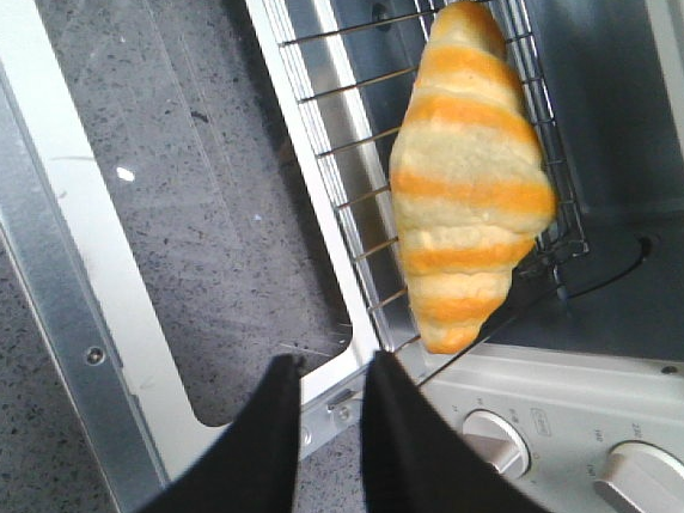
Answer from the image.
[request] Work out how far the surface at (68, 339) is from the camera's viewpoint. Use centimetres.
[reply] 21.4
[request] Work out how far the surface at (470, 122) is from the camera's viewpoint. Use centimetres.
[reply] 24.2
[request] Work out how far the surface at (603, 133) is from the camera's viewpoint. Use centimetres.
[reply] 38.3
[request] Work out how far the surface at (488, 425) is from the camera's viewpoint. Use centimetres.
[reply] 29.1
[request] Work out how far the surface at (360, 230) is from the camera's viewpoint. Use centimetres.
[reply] 30.8
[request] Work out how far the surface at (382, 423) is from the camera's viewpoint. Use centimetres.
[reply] 9.1
